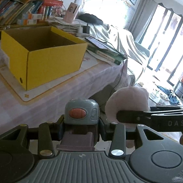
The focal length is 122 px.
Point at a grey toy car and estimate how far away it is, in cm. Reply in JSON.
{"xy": [81, 112], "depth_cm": 11.3}
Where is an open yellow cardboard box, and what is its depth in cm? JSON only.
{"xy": [43, 54], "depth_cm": 28.0}
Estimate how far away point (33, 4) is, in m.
0.678
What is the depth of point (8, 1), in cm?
51.5
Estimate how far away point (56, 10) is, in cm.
82.7
